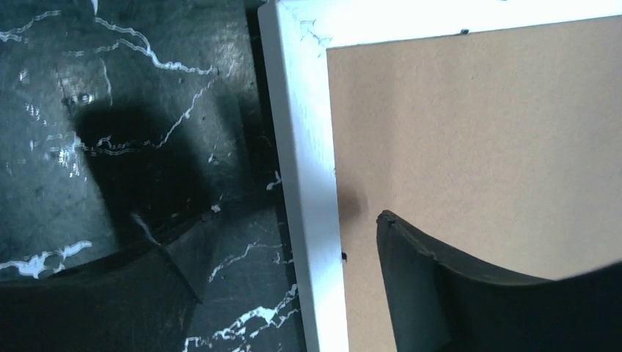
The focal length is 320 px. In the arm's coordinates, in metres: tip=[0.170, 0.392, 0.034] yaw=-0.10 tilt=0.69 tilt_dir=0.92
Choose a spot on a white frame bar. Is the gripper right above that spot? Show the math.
White frame bar: pixel (307, 26)
Where the gripper would land: (294, 216)
Error right in the picture: about 0.002 m
Error up in the picture: about 0.081 m
Picture right, in the arm's axes = (cos(yaw), sin(yaw)) = (cos(-0.10), sin(-0.10)) = (0.995, -0.100)
Picture up, in the arm's axes = (-sin(yaw), cos(yaw)) = (0.100, 0.995)
Move = error right * picture right + error up * picture up = 0.002 * (0.995, -0.100) + 0.081 * (0.100, 0.995) = (0.010, 0.080) m
New position = tip + move = (0.170, 0.392) + (0.010, 0.080) = (0.180, 0.472) m
Distance to move = sqrt(0.010^2 + 0.080^2) = 0.081 m
Lined up (within 0.02 m)? 0.081 >= 0.02, so no
